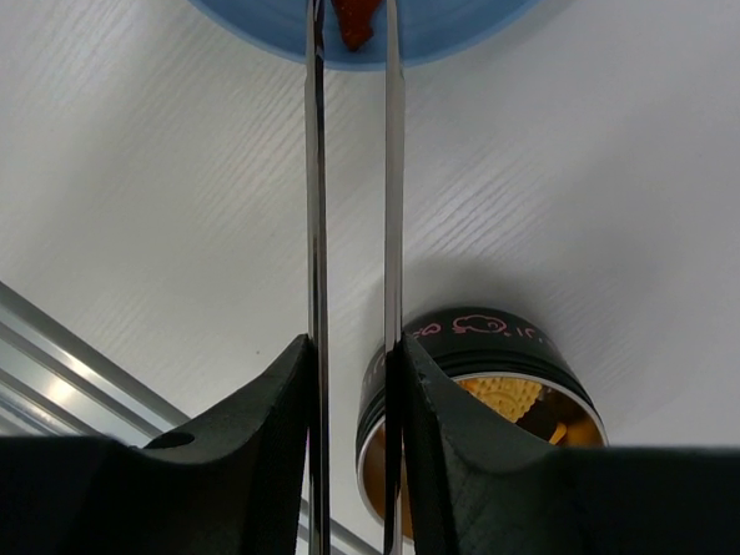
Query: is pixel (182, 155) further away than 4.1 inches from cam
True or false?
Result: true
Query: is pixel (80, 415) further away than 20 inches from cam
True or false?
Result: false
Query: is pixel (600, 435) further away than 4 inches from cam
True or false?
Result: true
Query: is pixel (487, 388) further away than 20 inches from cam
True or false?
Result: false
Query: is pixel (598, 435) further away than 20 inches from cam
True or false?
Result: false
Query: is pixel (127, 348) further away than 8.4 inches from cam
True or false?
Result: true
Query: What distance is pixel (506, 463) from the camera at? Report lengths in inches. Number only.
Result: 1.5
